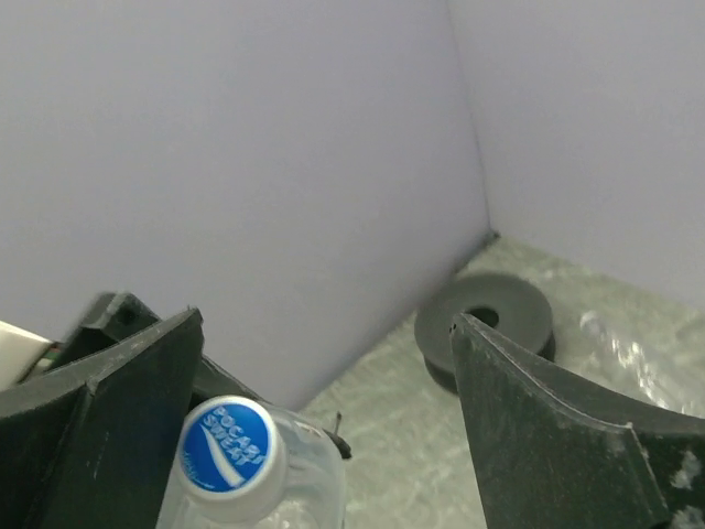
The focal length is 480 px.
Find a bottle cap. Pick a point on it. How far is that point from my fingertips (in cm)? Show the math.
Where the fingertips would meet: at (323, 322), depth ≈ 14.9 cm
Bottle cap: at (231, 445), depth ≈ 13.4 cm
Forward = object depth - fingertip depth = 13.4 - 14.9 = -1.5 cm
Right of the fingertips ≈ -2.5 cm
Down from the fingertips ≈ 3.3 cm
Total distance = √(forward² + right² + down²) = √((-1.5)² + (-2.5)² + 3.3²) = 4.4 cm
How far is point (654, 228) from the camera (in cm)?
65.7
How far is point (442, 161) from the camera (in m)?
0.81
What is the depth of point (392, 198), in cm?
77.7
